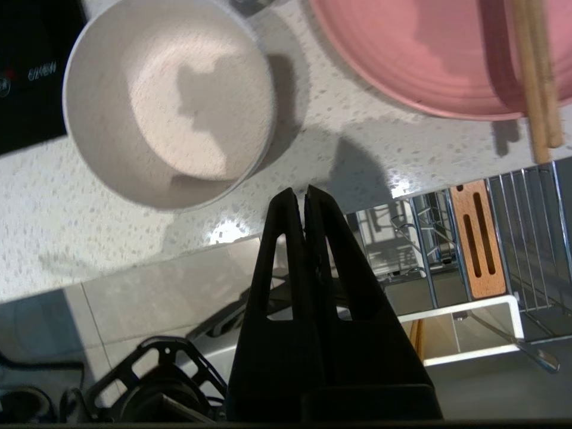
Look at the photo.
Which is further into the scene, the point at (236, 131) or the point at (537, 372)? the point at (537, 372)
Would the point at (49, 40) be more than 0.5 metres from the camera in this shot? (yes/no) no
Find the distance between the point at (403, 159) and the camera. 0.247 metres
